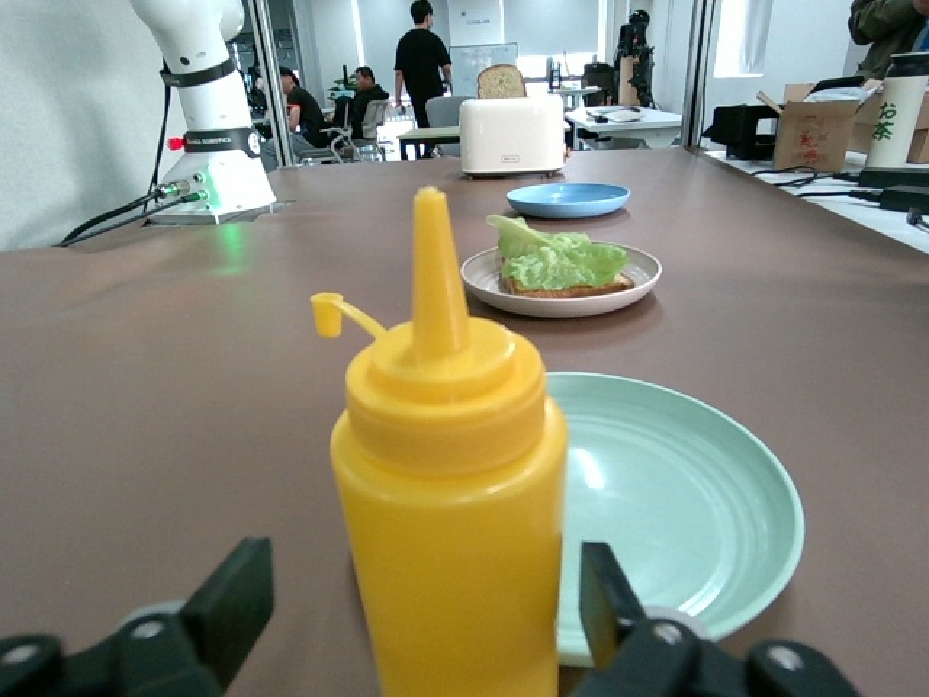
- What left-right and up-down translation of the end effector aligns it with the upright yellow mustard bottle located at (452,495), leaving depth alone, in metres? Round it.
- 0.01 m right, 0.04 m up
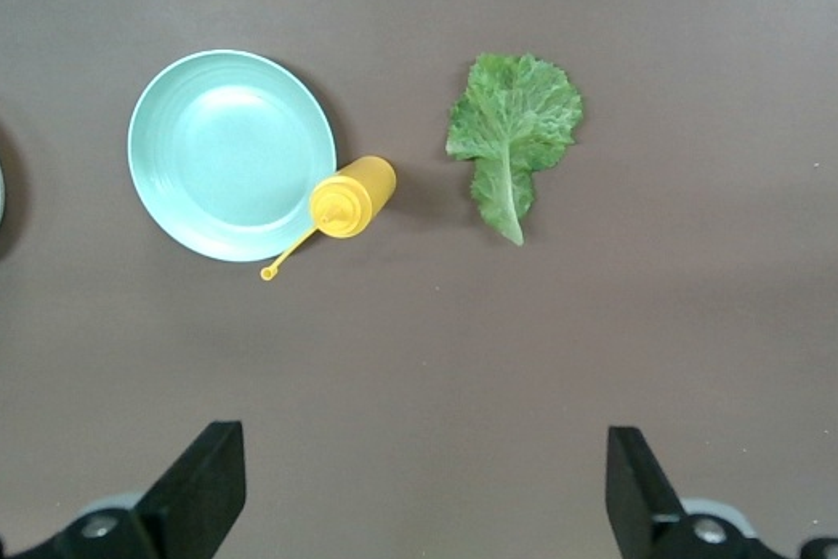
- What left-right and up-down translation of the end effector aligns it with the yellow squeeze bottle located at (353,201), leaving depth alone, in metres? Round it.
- 0.07 m left, 0.04 m up
